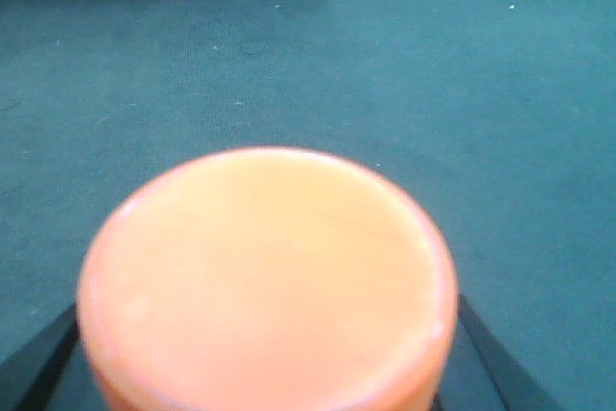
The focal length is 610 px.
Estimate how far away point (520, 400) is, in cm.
8.4
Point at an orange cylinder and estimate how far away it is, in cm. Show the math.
Position in the image: (268, 297)
Opposite edges: (78, 317), (455, 317)
Apparent size = 455 − 78 = 377 px
Real size ≈ 4.9 cm
Depth = focal length × real size ÷ apparent size = 610 × 4.9 ÷ 377 = 7.9 cm
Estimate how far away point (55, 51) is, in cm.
74.6
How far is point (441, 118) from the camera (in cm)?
64.7
